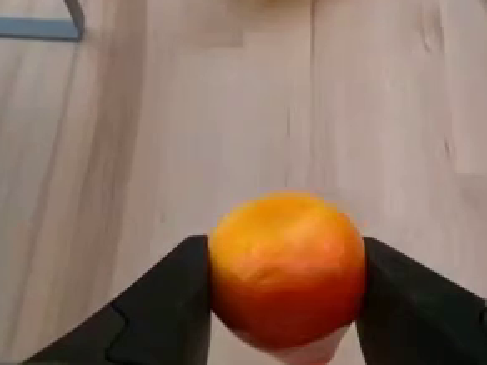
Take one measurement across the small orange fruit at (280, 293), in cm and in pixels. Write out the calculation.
Actual size ≈ 2.6 cm
Opposite edges: (211, 274), (357, 314)
Size in the image = √((357 - 211)² + (314 - 274)²) = 151 px
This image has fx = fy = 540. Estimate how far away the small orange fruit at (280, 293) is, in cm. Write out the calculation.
Depth = focal length · actual size / size in the image = 540 · 2.6 / 151 = 9.3 cm
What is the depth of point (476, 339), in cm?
6.4
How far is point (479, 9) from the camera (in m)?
0.383
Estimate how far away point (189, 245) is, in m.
0.099
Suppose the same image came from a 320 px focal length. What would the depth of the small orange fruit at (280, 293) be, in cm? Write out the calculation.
Depth = focal length · actual size / size in the image = 320 · 2.6 / 151 = 5.5 cm
